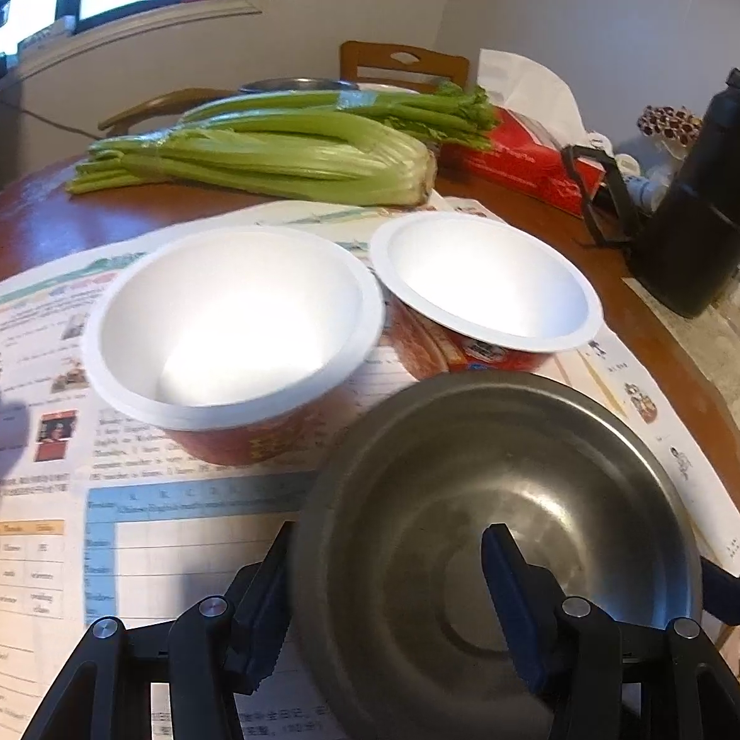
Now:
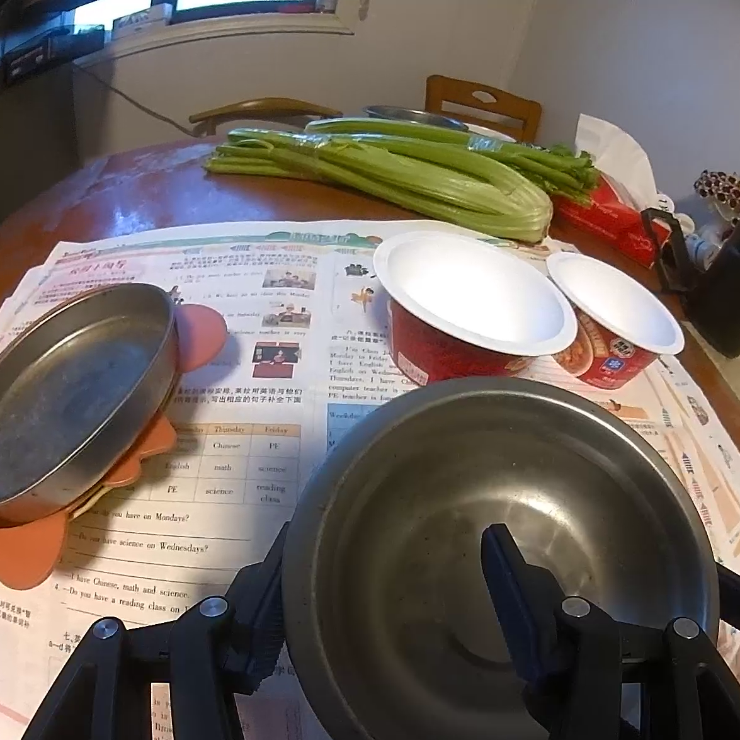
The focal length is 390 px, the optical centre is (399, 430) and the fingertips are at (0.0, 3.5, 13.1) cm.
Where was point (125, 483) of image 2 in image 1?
out of view
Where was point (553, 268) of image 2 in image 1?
[384, 241]
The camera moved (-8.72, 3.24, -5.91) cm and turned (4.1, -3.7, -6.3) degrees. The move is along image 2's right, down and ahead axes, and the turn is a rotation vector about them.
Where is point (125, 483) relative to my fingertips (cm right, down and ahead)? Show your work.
In image 1: out of view, so can't triangulate
Depth by eye ≈ 11.5 cm
Right of the camera ≈ -10.0 cm
Down from the camera ≈ 1.9 cm
From the fingertips = (right, down, depth) − fingertips = (-10.0, 1.9, 11.5) − (0.0, 3.5, 13.1) = (-10.0, -1.6, -1.6) cm
Between the fingers? no
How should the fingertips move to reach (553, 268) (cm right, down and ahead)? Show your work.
In image 1: (384, 241)
Lens distortion: too large to triangulate
Depth by eye ≈ 22.0 cm
Right of the camera ≈ 9.8 cm
Down from the camera ≈ -10.3 cm
From the fingertips = (right, down, depth) − fingertips = (9.8, -10.3, 22.0) − (0.0, 3.5, 13.1) = (9.8, -13.8, 8.9) cm
Between the fingers? no
